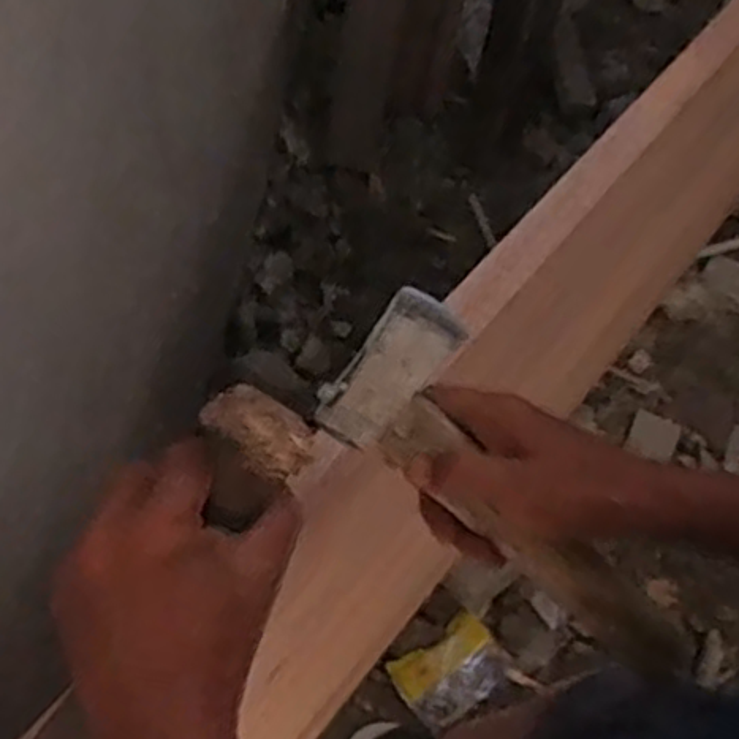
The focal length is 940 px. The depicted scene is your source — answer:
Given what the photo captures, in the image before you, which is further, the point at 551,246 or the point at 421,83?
the point at 421,83

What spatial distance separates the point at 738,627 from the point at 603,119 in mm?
1973

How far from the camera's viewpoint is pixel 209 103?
62.86 inches

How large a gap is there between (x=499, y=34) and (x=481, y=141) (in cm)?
23.6

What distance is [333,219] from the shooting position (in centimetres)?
188.1

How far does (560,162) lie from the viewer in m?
2.263

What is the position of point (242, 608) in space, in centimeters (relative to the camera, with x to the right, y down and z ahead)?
(-5.1, 9.7, 37.7)

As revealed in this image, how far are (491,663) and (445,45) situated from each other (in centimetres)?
121.8

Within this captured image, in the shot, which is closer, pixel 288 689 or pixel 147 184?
pixel 147 184

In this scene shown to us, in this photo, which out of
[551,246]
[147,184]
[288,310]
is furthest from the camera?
[288,310]

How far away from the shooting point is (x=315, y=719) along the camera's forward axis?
139.0 centimetres

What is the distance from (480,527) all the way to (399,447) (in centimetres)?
7.1

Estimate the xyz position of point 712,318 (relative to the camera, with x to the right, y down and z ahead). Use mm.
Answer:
(708, -104, 1970)

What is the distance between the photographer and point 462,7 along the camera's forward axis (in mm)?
1901

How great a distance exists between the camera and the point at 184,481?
39.1cm

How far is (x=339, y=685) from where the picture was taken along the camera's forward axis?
1.421m

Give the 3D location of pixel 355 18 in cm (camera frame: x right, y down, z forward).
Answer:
(-2.9, -70.7, 191.9)

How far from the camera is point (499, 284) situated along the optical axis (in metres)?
0.802

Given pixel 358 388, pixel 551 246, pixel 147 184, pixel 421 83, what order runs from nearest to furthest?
pixel 358 388 → pixel 551 246 → pixel 147 184 → pixel 421 83

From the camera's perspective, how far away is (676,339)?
1.942 m

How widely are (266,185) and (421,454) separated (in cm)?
139.8

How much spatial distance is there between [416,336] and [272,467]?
0.135 m

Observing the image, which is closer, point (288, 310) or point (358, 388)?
point (358, 388)
